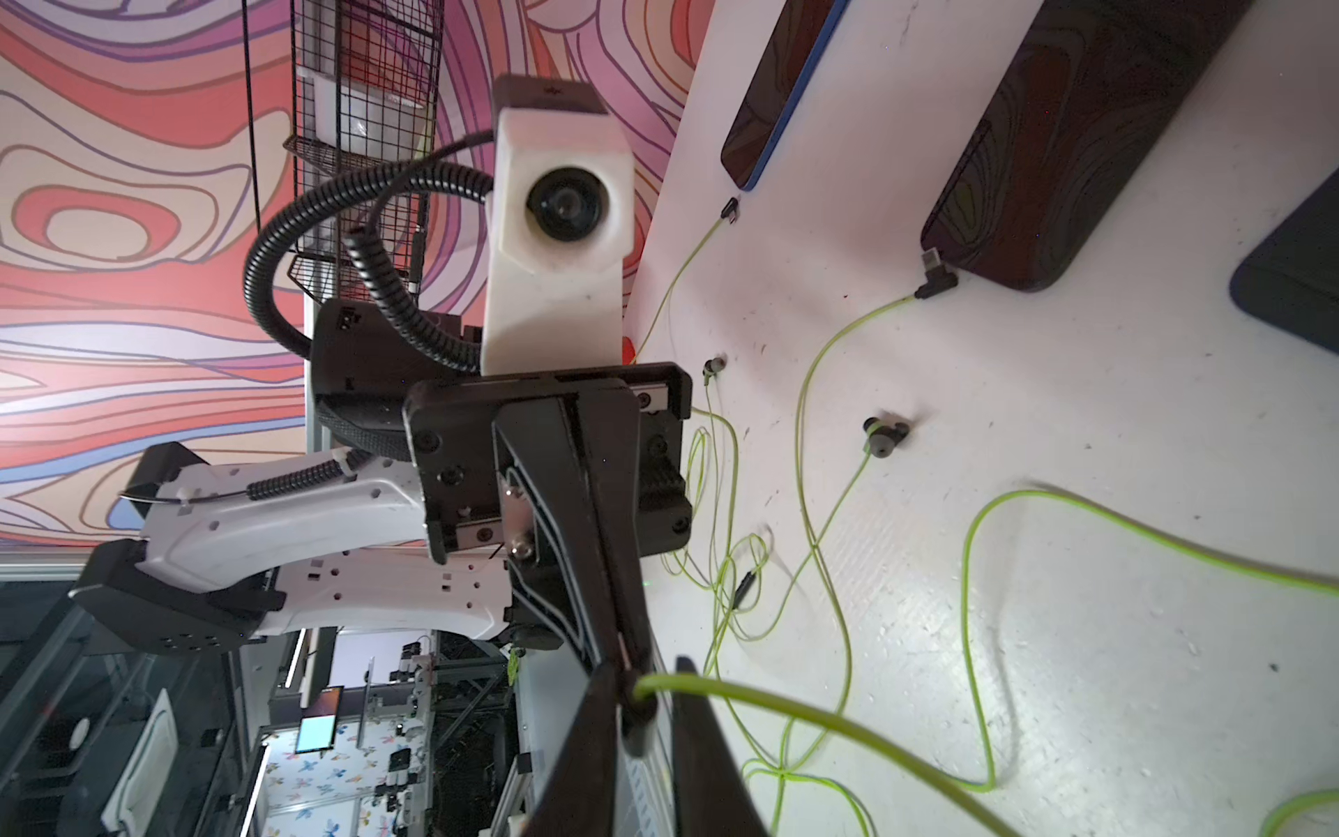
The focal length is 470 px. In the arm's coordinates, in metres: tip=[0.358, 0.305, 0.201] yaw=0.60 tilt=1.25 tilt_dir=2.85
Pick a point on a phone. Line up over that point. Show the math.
Phone: pixel (1109, 65)
Where the gripper would land: (1091, 654)
Error right in the image ≈ 0.067 m
Error up in the image ≈ 0.204 m
Image right, in the arm's axes = (cos(yaw), sin(yaw)) = (cos(0.60), sin(0.60)) = (0.825, 0.565)
Image up, in the arm's axes = (-sin(yaw), cos(yaw)) = (-0.565, 0.825)
Move = error right × image right + error up × image up = 0.067 × (0.825, 0.565) + 0.204 × (-0.565, 0.825) = (-0.060, 0.206) m
Goal = tip + move = (0.358, 0.305) + (-0.060, 0.206) = (0.298, 0.511) m
Distance to move = √((-0.060)² + 0.206²) = 0.215 m
Already lined up (within 0.02 m)? 0.215 ≥ 0.02, so no
